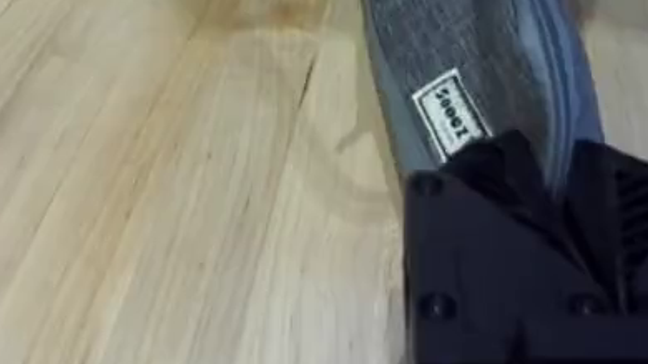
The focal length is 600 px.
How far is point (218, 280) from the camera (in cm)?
22.5
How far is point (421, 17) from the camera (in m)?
0.235
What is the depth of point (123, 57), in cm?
30.0
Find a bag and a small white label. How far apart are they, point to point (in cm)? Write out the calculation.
Bag: at (482, 70), depth ≈ 21.6 cm
Small white label: at (449, 112), depth ≈ 22.1 cm
Offset across the image ≈ 1.9 cm
Depth offset = 22.1 - 21.6 = 0.5 cm
Distance = sqrt(offset across the image^2 + depth offset^2) = sqrt(1.9^2 + 0.5^2) = 2.0 cm
